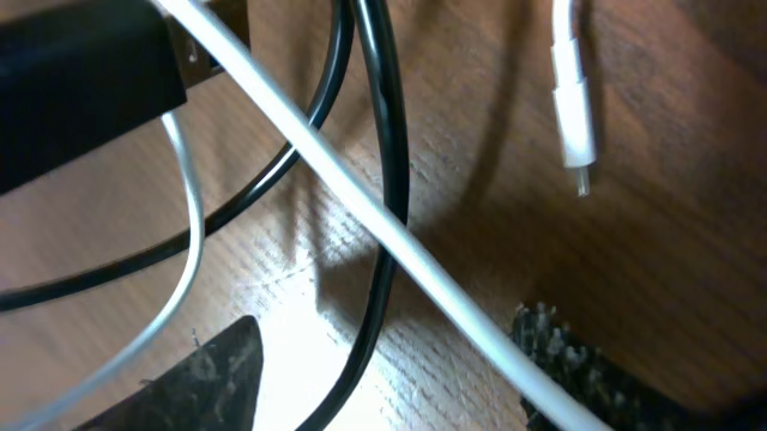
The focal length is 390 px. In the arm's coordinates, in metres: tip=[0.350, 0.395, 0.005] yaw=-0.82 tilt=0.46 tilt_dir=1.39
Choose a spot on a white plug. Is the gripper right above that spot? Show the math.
White plug: pixel (571, 93)
Going straight down, the gripper lands at: (390, 341)
Offset right in the picture ~ 0.041 m
Offset up in the picture ~ 0.062 m
Picture right, in the arm's axes = (cos(yaw), sin(yaw)) = (cos(-0.82), sin(-0.82)) = (0.682, -0.731)
Picture up, in the arm's axes = (-sin(yaw), cos(yaw)) = (0.731, 0.682)
Move = offset right * picture right + offset up * picture up = 0.041 * (0.682, -0.731) + 0.062 * (0.731, 0.682) = (0.073, 0.012) m
New position = tip + move = (0.350, 0.395) + (0.073, 0.012) = (0.423, 0.407) m
Length of the move = sqrt(0.073**2 + 0.012**2) = 0.074 m
Lined up (within 0.02 m)? 0.074 >= 0.02, so no
